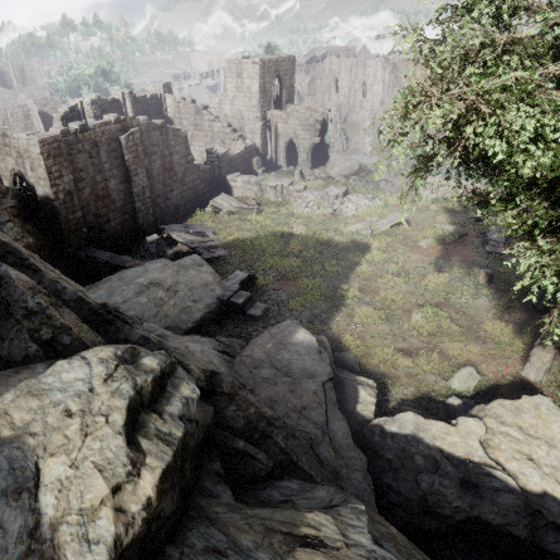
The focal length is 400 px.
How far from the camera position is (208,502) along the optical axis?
527cm

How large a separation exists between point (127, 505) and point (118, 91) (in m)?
35.4

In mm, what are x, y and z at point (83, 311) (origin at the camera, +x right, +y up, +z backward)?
(-4365, -686, -8666)

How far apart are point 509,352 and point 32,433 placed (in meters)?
14.3

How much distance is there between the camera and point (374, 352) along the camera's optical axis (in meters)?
14.5

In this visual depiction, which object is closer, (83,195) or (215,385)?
(215,385)

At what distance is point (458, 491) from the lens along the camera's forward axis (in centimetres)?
857

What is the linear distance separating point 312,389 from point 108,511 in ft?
24.8

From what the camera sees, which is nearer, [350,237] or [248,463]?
[248,463]

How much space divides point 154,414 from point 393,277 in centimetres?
1577

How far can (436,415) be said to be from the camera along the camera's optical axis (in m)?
12.2

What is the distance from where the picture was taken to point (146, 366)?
5.94m

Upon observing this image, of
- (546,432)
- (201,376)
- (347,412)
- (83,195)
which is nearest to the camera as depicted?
(201,376)

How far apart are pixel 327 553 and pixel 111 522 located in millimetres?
2350

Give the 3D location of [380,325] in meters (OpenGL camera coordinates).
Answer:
(3.87, -1.72, -16.13)

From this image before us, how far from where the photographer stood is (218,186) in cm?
3198

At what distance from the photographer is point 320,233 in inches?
907

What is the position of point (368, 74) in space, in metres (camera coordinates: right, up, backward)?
(13.81, 32.61, -63.54)

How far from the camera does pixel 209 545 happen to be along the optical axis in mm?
4497

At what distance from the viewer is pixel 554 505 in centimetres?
836

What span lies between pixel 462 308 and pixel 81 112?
29135 mm

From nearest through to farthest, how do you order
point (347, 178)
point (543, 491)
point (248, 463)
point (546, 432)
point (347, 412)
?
1. point (248, 463)
2. point (543, 491)
3. point (546, 432)
4. point (347, 412)
5. point (347, 178)

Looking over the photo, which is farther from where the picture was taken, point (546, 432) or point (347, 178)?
point (347, 178)
